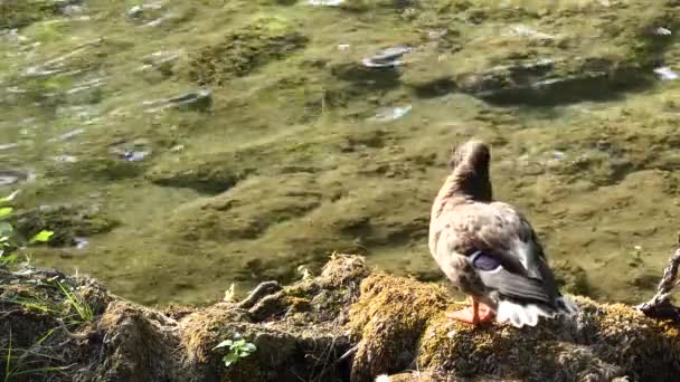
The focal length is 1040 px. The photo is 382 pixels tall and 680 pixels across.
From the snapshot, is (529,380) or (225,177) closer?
(529,380)

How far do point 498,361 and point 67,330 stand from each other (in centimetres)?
149

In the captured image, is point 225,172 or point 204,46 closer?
point 225,172

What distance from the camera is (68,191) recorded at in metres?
6.17

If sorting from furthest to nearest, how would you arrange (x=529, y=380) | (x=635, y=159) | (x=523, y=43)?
(x=523, y=43)
(x=635, y=159)
(x=529, y=380)

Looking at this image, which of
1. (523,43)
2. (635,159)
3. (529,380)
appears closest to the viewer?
(529,380)

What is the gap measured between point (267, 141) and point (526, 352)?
3.33 metres

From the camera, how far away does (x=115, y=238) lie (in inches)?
224

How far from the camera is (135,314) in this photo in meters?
3.64

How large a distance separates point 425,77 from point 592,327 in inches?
148

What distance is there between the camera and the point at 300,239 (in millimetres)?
5586

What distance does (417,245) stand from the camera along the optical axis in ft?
18.1

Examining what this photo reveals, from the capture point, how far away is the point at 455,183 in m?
4.18

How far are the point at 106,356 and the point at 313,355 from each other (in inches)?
28.8

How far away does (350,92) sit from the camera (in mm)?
7113

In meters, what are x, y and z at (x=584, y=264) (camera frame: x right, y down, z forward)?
(1.24, 0.37, 5.29)

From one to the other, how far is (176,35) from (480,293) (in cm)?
526

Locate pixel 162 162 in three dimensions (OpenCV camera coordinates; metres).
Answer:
(-1.09, -0.18, 6.43)

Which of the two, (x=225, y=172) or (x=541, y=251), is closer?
(x=541, y=251)

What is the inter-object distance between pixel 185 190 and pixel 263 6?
3026 mm

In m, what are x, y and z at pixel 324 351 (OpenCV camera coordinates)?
(-0.05, 0.58, 3.78)

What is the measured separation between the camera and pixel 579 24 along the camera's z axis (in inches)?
313

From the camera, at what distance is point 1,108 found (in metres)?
7.20
